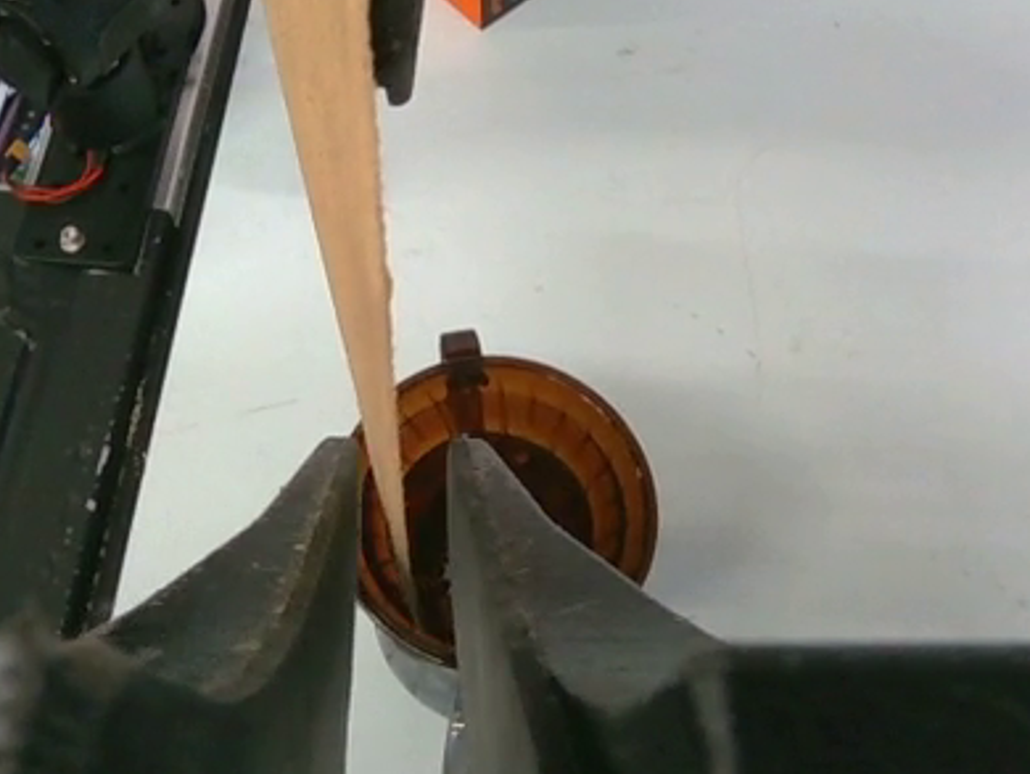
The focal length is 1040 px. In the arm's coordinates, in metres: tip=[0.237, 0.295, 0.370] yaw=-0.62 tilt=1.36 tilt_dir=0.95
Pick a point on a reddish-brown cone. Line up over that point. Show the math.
Reddish-brown cone: pixel (574, 445)
Spot straight below the gripper: (433, 736)
Error right in the picture: about 0.052 m
Error up in the picture: about 0.079 m
Picture right, in the arm's axes = (cos(yaw), sin(yaw)) = (cos(-0.62), sin(-0.62)) = (0.814, -0.581)
Picture up, in the arm's axes = (-sin(yaw), cos(yaw)) = (0.581, 0.814)
Move = error right * picture right + error up * picture up = 0.052 * (0.814, -0.581) + 0.079 * (0.581, 0.814) = (0.088, 0.034) m
New position = tip + move = (0.237, 0.295) + (0.088, 0.034) = (0.325, 0.329) m
Distance to move = sqrt(0.088^2 + 0.034^2) = 0.094 m
Lined up before moving (within 0.02 m)? 0.094 >= 0.02, so no
